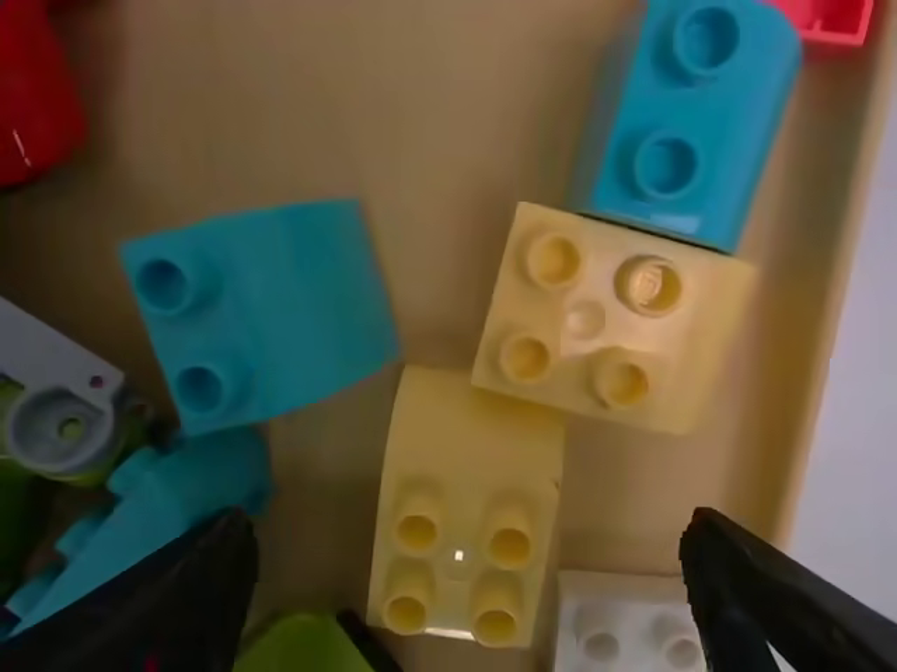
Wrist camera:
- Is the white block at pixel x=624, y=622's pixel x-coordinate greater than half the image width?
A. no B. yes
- B.
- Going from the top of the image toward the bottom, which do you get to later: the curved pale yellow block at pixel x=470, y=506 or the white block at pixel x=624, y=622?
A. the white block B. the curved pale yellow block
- A.
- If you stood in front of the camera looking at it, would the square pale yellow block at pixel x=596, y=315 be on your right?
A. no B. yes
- A.
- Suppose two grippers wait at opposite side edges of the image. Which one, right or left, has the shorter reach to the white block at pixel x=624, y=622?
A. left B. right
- B.
